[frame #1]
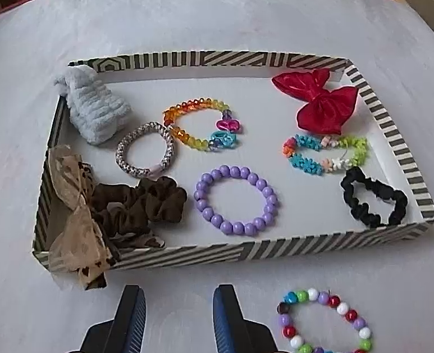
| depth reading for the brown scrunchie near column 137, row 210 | 25 cm |
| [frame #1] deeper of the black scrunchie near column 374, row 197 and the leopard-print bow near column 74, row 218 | the black scrunchie |
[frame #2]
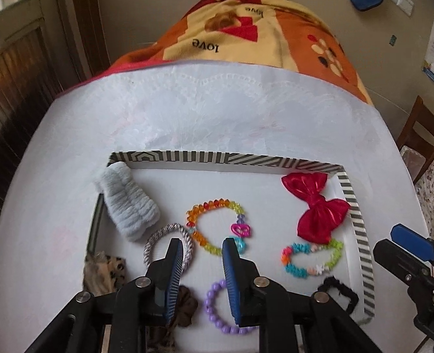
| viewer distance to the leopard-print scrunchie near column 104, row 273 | 15 cm |
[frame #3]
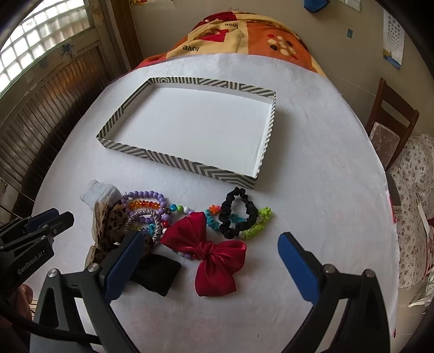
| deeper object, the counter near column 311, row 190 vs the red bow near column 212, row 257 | the counter |
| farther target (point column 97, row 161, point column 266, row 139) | point column 97, row 161 |
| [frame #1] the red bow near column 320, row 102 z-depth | 36 cm |
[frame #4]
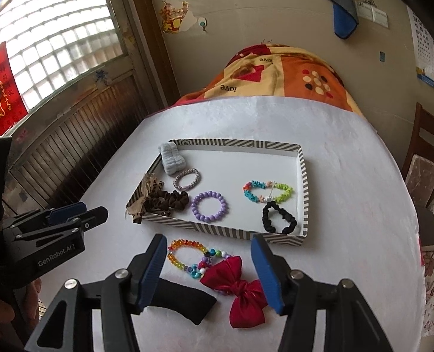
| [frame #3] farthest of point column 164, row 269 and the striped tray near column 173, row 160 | the striped tray near column 173, row 160 |
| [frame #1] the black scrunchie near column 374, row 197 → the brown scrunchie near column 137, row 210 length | 22 cm |
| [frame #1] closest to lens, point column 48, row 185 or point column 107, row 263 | point column 107, row 263 |
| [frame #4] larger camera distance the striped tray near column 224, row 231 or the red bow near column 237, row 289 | the striped tray |
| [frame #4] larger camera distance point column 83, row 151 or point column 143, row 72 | point column 143, row 72 |
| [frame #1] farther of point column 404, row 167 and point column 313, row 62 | point column 313, row 62 |
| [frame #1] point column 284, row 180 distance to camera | 31 cm |
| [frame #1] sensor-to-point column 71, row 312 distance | 22 cm |
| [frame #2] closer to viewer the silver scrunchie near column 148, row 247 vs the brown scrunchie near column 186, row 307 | the brown scrunchie |
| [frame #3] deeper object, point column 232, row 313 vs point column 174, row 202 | point column 174, row 202 |
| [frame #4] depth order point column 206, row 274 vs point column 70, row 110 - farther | point column 70, row 110 |
